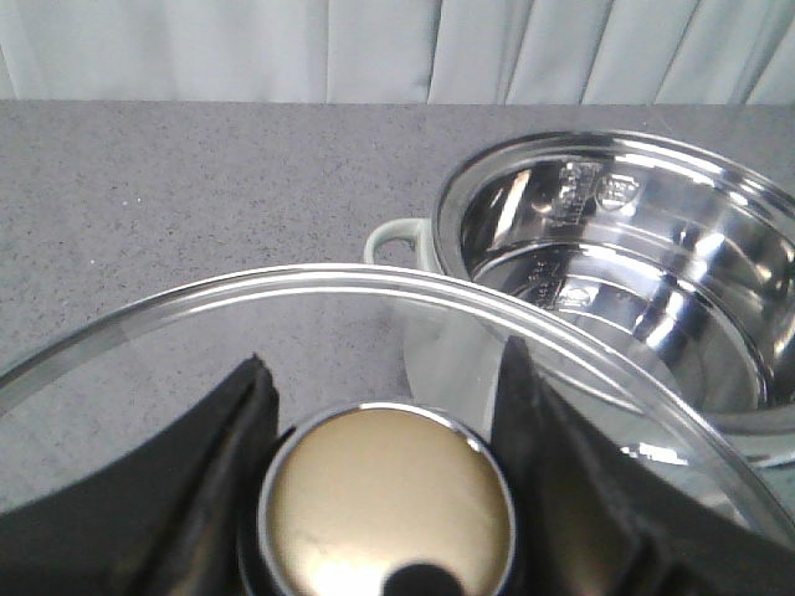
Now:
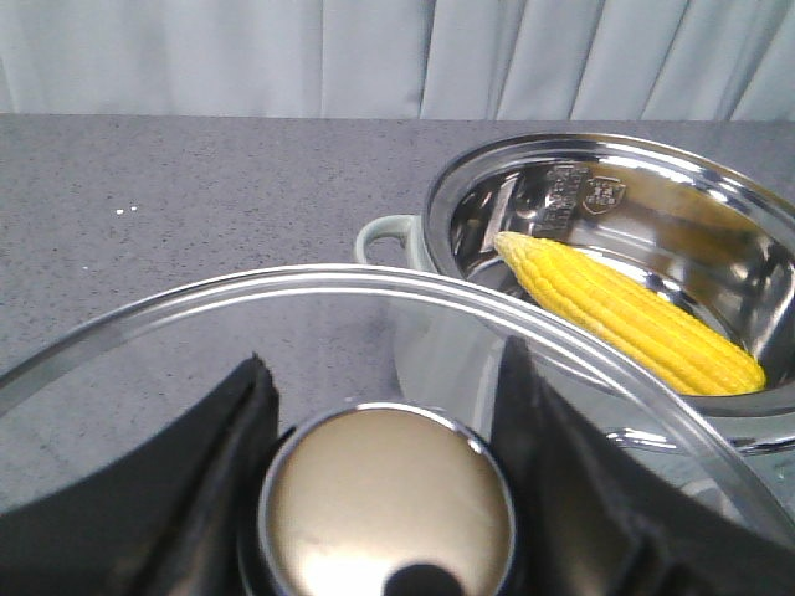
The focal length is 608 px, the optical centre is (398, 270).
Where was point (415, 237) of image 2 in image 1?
[424, 240]
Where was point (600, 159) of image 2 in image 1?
[615, 157]
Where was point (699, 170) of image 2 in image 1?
[719, 171]
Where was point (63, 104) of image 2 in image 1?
[66, 90]
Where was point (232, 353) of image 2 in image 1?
[242, 350]
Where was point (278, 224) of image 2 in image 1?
[285, 215]
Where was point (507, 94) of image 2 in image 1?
[517, 79]
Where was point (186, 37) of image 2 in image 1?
[190, 21]
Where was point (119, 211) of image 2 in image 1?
[125, 202]
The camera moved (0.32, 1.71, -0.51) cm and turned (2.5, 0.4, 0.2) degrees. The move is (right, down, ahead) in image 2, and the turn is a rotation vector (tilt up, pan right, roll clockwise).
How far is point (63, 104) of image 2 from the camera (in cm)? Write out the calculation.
Same point in image 1: (66, 90)
Lens distortion: small
Corrected for the turn = (66, 90) rotated by (-2.5, -0.4, -0.2) degrees = (64, 119)
Parallax in y = 119 - 104 = 15 px
Pixels from centre = 119 - 270 = -151 px
Depth = (focal length * move down - pixels from centre * move ahead) / parallax = (608 * 1.71 - (-151) * (-0.51)) / 15 = (1039.68 - 77.01) / 15 = 962.67 / 15 = 64.2 cm
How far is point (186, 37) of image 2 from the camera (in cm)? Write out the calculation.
Same point in image 1: (190, 21)
Lens distortion: small
Corrected for the turn = (190, 21) rotated by (-2.5, -0.4, -0.2) degrees = (188, 52)
Parallax in y = 52 - 37 = 15 px
Pixels from centre = 52 - 270 = -218 px
Depth = (focal length * move down - pixels from centre * move ahead) / parallax = (608 * 1.71 - (-218) * (-0.51)) / 15 = (1039.68 - 111.18) / 15 = 928.5 / 15 = 61.9 cm
